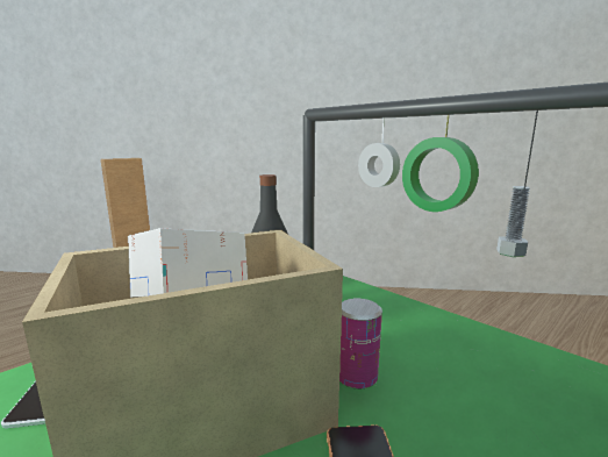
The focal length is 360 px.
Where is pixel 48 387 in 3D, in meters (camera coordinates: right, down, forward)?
(-0.221, 0.138, 0.308)

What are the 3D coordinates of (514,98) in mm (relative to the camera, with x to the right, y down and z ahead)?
(251, -155, 431)

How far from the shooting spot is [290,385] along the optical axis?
415 millimetres

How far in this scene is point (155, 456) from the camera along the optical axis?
364mm

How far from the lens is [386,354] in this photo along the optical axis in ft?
2.046

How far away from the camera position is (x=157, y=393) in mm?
350

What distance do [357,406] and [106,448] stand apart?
312 millimetres

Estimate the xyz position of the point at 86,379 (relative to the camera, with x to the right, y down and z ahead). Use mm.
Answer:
(-195, 136, 319)

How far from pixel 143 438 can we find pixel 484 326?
2.096ft

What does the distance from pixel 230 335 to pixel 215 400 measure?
0.076 metres

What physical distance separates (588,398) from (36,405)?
2.574ft

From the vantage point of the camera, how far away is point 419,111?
0.526m

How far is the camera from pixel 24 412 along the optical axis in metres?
0.478

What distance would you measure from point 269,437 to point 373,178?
406 millimetres

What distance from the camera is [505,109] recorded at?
445 mm

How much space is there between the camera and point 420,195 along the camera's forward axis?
53.5cm

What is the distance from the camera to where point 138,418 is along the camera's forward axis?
0.348 meters
